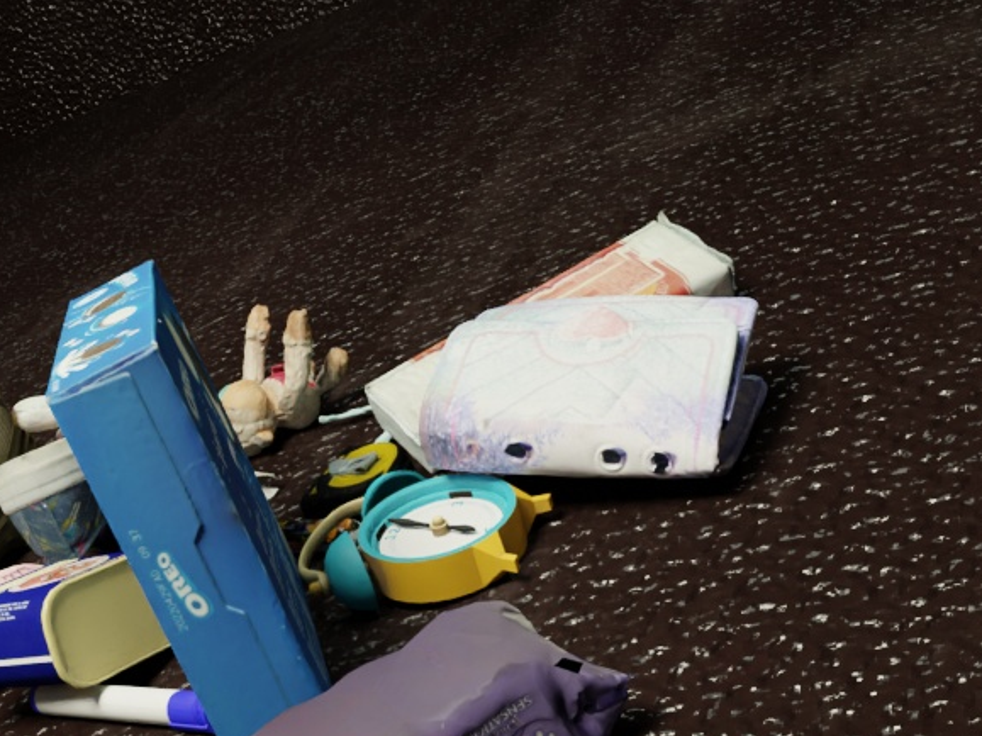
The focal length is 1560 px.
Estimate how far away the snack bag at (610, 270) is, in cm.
95.0
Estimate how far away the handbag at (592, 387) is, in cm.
81.6
